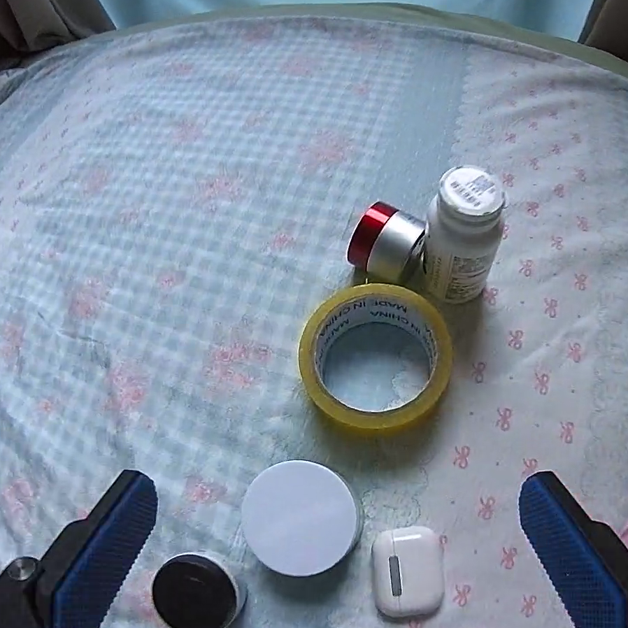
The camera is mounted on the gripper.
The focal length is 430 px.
Between saying the white bottle @ (465, 212) is on the photo's right and saying it is on the photo's left, which is accurate, the first or the second? The first
If you stood opposite the camera facing the lens, which side is the white bottle @ (465, 212) on, left or right? Left
